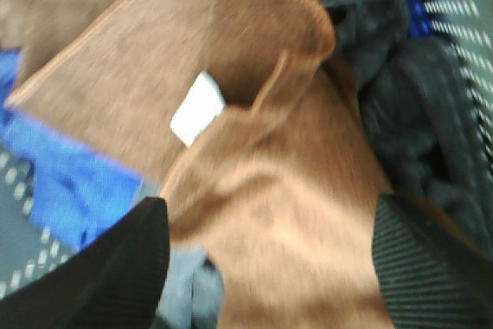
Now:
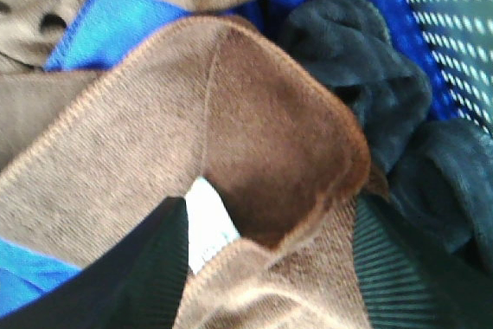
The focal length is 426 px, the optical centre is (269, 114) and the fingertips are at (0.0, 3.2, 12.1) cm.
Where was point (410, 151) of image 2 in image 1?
[386, 65]
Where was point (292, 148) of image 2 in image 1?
[277, 47]
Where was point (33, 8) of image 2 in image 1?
out of view
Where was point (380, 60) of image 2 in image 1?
out of view
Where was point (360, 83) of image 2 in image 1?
[346, 4]
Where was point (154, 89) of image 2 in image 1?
[169, 3]
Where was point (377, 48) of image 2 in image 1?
out of view
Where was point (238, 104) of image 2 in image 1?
[236, 12]
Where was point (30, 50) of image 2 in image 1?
out of view
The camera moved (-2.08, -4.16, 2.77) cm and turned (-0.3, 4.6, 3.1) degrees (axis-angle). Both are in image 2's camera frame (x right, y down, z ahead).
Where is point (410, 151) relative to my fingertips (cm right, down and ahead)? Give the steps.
Same point in image 1: (386, 65)
Lens distortion: small
Corrected for the turn = (386, 65) rotated by (0.3, -4.6, -3.1) degrees = (347, 58)
Parallax in y = 58 - 151 = -93 px
Pixels from centre = 58 - 114 = -56 px
Depth = (focal length * move down - pixels from centre * move ahead) / parallax = (426 * (-4.16) - (-56) * 2.77) / (-93) = (-1772.16 - (-155.12)) / (-93) = -1617.04 / (-93) = 17.4 cm
Right of the camera = (x - centre x) * depth / focal length = (410 - 269) * 17.4 / 426 = 5.8 cm
Down from the camera = (y - centre y) * depth / focal length = (151 - 114) * 17.4 / 426 = 1.5 cm
Offset = (right, down, depth) - fingertips = (5.8, 1.5, 17.4) - (0.0, 3.2, 12.1) = (5.8, -1.7, 5.3) cm
Is that point where the fingertips would close? no
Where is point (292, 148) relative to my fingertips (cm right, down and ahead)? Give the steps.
Same point in image 1: (277, 47)
Lens distortion: small
Corrected for the turn = (277, 47) rotated by (0.3, -4.6, -3.1) degrees = (239, 45)
Parallax in y = 45 - 148 = -103 px
Pixels from centre = 45 - 114 = -69 px
Depth = (focal length * move down - pixels from centre * move ahead) / parallax = (426 * (-4.16) - (-69) * 2.77) / (-103) = (-1772.16 - (-191.13)) / (-103) = -1581.03 / (-103) = 15.3 cm
Right of the camera = (x - centre x) * depth / focal length = (292 - 269) * 15.3 / 426 = 0.8 cm
Down from the camera = (y - centre y) * depth / focal length = (148 - 114) * 15.3 / 426 = 1.2 cm
Offset = (right, down, depth) - fingertips = (0.8, 1.2, 15.3) - (0.0, 3.2, 12.1) = (0.8, -2.0, 3.2) cm
Is that point where the fingertips would close? no
